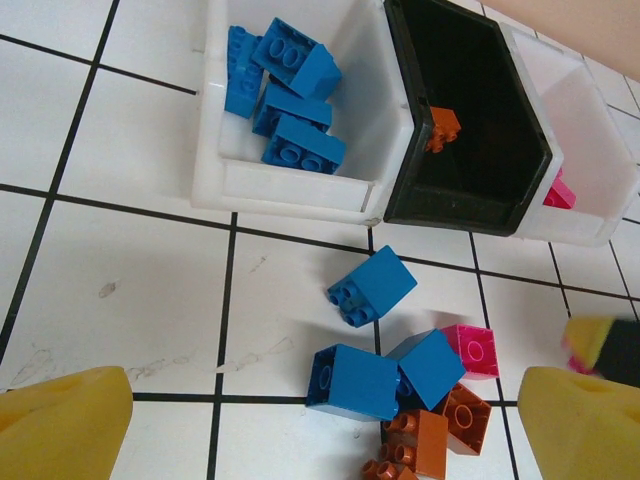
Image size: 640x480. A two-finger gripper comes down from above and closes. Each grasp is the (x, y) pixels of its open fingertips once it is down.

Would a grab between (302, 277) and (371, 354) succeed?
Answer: No

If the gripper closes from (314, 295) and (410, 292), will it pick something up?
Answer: Yes

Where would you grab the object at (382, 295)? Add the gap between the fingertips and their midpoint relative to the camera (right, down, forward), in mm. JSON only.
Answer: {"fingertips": [[338, 259], [389, 326]], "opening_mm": 55, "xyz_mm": [30, 33, 259]}

